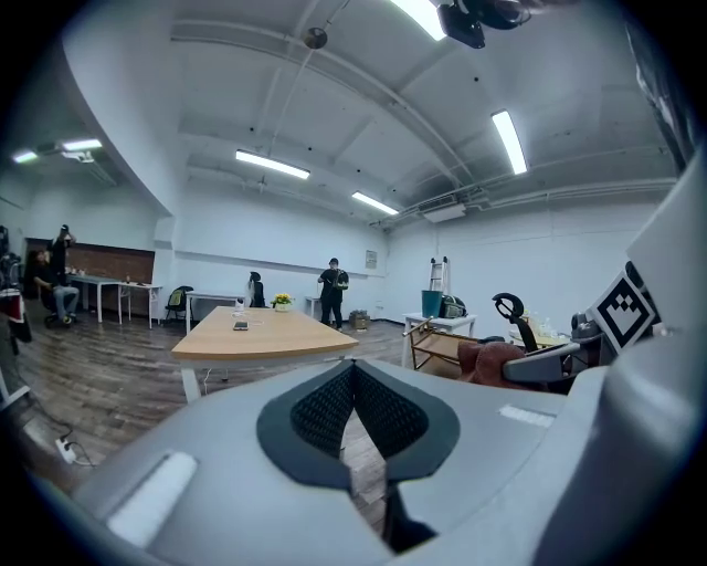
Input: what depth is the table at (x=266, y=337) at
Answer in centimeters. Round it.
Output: 73
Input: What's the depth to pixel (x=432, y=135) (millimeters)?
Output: 1988
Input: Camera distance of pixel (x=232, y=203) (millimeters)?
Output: 2926
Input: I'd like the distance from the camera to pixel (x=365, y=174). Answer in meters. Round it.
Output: 3.19
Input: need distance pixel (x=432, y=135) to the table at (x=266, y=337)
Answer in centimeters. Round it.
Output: 332
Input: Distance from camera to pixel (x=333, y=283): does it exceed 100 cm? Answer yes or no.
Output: yes
